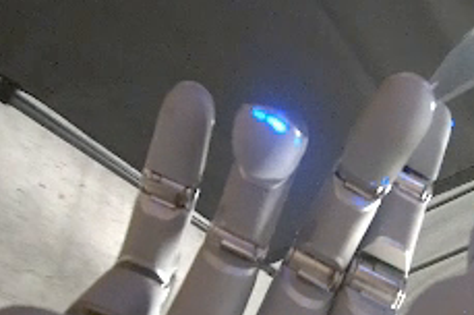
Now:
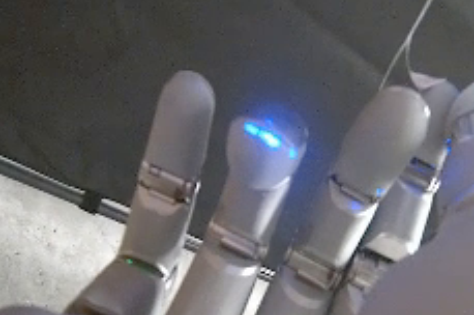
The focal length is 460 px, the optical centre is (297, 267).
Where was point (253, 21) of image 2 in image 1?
out of view
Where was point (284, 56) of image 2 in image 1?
out of view
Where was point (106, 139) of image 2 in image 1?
[35, 26]
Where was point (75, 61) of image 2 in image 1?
out of view
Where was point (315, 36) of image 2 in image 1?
out of view
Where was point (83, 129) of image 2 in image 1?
[9, 6]
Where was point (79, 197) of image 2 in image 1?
out of view
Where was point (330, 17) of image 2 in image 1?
out of view
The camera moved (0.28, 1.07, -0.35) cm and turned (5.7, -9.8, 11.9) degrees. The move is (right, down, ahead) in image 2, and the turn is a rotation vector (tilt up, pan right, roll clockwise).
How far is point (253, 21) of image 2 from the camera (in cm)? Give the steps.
Match in image 1: out of view, so can't triangulate
Depth ≈ 51.4 cm
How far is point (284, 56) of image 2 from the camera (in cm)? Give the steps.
Match in image 1: out of view, so can't triangulate
Depth ≈ 54.8 cm
